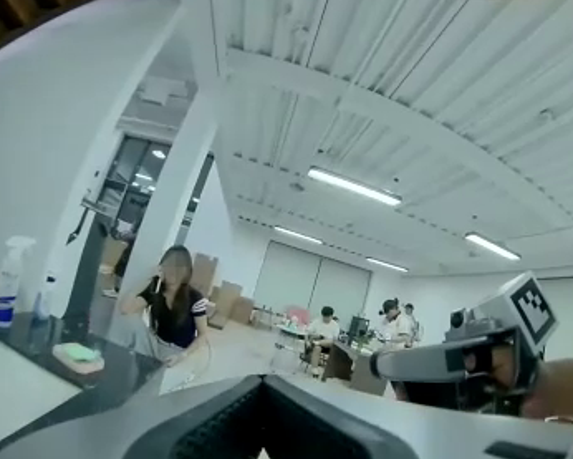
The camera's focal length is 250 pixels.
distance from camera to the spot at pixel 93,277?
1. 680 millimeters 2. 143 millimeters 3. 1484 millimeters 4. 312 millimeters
3
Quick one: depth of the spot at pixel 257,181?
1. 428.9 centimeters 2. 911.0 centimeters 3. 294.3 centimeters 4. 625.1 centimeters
1
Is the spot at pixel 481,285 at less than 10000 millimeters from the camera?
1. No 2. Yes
2
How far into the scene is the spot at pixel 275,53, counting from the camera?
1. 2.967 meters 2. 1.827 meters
2
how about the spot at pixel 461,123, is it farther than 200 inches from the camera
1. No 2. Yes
1
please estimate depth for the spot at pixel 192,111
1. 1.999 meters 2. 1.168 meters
1
